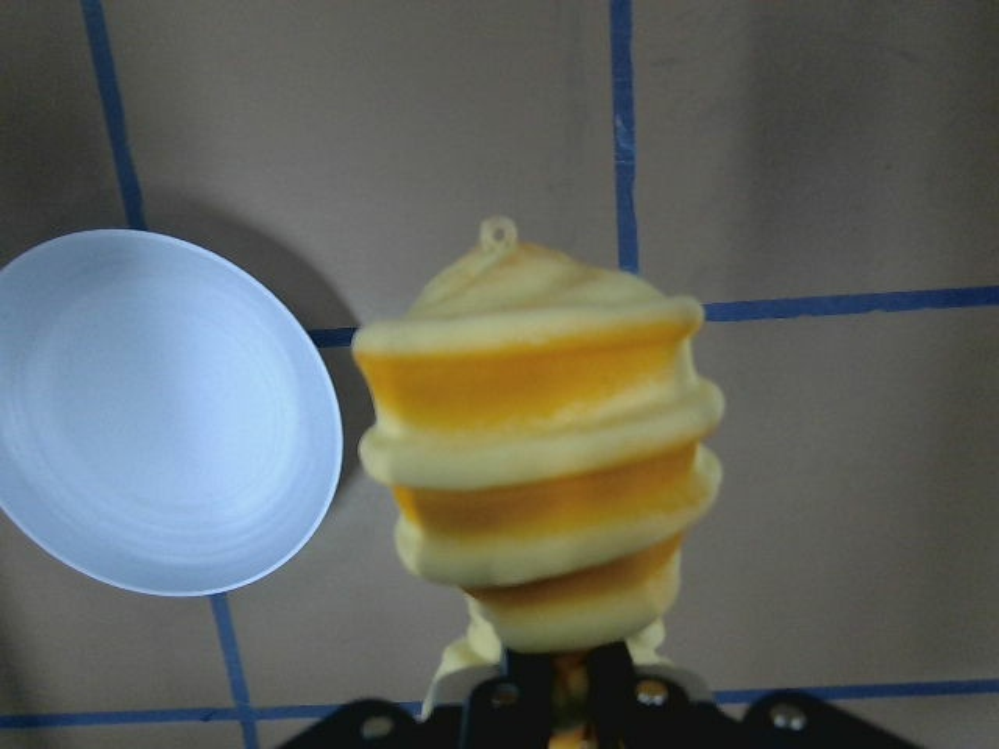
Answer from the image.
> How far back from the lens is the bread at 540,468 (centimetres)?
I'd estimate 9.9 centimetres.
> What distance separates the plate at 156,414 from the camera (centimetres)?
Approximately 39.3 centimetres.
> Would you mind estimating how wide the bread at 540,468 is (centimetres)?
Approximately 5.5 centimetres.
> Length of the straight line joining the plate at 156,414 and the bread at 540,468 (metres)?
Around 0.352 metres.
